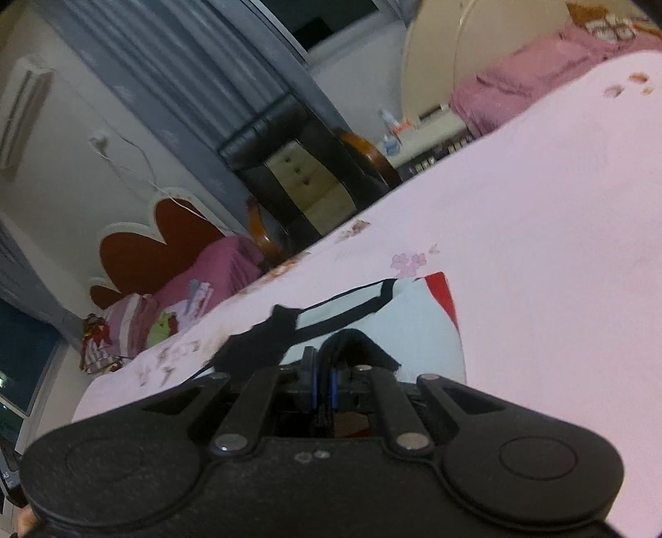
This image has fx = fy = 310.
Point to the bedsheet. 558,248
Is there a black chair in this image? (Y/N) Y
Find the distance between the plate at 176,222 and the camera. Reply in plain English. This image doesn't seem to have a plate in it.
Point to the red heart-shaped headboard. 169,245
